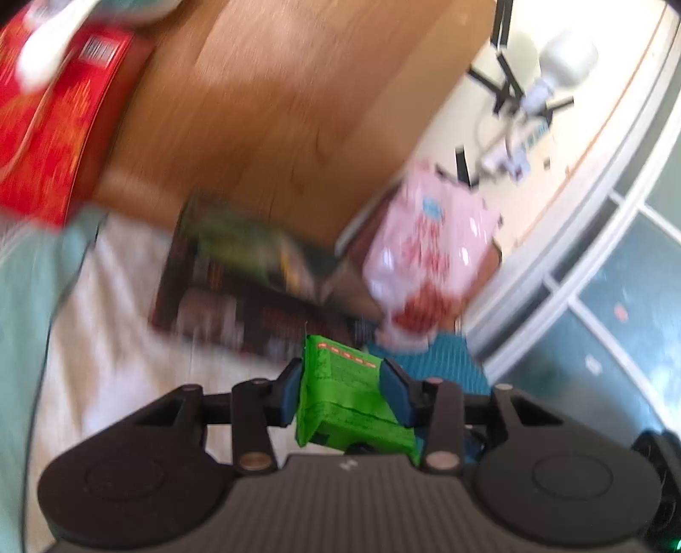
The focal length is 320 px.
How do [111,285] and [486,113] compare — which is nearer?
[111,285]

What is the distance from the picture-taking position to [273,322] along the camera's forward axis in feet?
0.795

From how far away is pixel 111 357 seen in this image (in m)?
0.165

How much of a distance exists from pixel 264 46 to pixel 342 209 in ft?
0.812

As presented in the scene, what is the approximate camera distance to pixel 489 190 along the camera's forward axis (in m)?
0.515

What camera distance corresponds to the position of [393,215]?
363 mm

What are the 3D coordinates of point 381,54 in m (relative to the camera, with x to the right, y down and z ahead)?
(0.039, -0.283, 0.298)

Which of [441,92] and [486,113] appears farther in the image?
[486,113]

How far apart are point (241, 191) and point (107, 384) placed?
290 mm

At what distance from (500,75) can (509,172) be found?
0.165 metres

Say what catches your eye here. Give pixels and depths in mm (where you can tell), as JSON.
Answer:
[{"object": "wooden table", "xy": [298, 106], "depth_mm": 316}, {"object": "white cloth", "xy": [119, 340], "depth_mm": 181}, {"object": "dark box", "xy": [247, 277], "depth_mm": 212}, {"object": "red box", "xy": [55, 128]}, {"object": "green snack packet", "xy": [345, 396], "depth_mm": 137}, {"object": "pink-white snack bag", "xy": [426, 264], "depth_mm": 367}]

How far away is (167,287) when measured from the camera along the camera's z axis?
0.639 feet

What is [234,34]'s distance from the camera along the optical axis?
0.778 ft

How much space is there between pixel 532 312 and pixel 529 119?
40.9 centimetres

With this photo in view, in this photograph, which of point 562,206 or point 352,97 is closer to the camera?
point 352,97

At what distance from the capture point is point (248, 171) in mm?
356

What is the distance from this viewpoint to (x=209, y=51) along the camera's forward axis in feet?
0.789

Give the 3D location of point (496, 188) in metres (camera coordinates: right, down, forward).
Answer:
(0.275, -0.192, 0.519)
